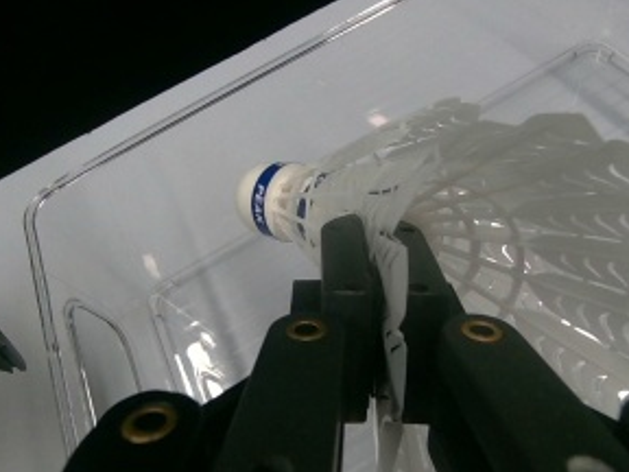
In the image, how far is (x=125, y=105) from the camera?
0.32m

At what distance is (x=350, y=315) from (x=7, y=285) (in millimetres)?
234

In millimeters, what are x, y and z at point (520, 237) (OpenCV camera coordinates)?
(68, 0, 153)

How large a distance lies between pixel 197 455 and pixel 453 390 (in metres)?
0.04

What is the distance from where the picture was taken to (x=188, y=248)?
23.1cm

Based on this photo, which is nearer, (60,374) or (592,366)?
(592,366)

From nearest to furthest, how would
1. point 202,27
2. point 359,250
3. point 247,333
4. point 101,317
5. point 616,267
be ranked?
point 359,250 → point 616,267 → point 247,333 → point 101,317 → point 202,27

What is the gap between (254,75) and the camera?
28.5 centimetres

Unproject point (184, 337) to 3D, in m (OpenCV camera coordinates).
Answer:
(-0.056, 0.044, 0.207)

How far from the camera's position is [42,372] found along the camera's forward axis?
217mm

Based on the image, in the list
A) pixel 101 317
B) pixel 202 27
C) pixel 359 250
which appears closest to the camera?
pixel 359 250

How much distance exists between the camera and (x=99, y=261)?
24.1 cm

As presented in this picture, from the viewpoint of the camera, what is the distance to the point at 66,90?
0.32 meters

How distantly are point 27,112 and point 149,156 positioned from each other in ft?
0.39

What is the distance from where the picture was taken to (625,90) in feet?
0.71

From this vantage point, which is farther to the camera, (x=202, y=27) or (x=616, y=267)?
(x=202, y=27)

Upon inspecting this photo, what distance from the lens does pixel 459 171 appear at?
14.8cm

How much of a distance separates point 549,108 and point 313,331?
0.20 m

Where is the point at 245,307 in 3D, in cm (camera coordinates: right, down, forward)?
(-3.0, 3.1, 20.7)

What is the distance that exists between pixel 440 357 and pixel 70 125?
1.067ft

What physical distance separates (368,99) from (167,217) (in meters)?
0.12

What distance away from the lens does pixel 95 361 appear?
213mm

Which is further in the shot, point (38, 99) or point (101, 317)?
point (38, 99)
